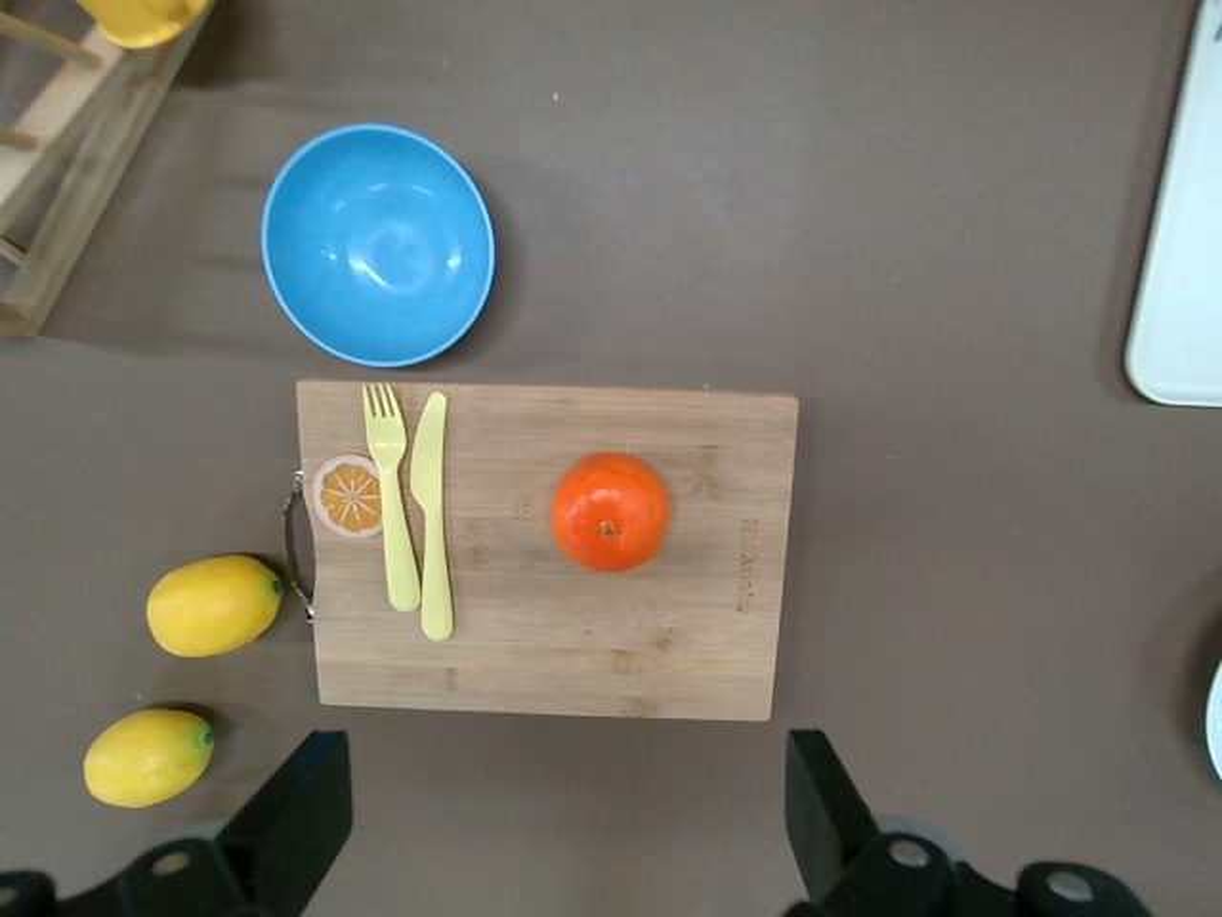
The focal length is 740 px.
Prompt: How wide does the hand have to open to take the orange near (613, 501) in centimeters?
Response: 7.2cm

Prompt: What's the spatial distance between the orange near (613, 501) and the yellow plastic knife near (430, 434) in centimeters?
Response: 13.6cm

